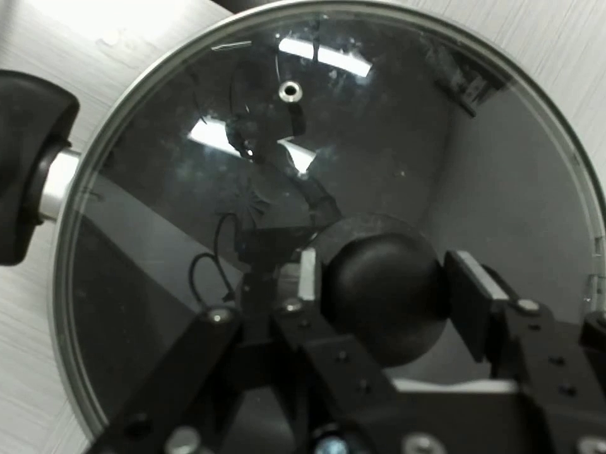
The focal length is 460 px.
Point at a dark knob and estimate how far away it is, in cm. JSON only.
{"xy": [387, 296], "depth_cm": 15.7}
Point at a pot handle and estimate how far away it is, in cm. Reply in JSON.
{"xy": [27, 170], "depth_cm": 19.9}
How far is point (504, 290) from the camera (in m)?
0.138
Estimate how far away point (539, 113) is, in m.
0.220
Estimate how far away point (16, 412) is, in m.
0.295
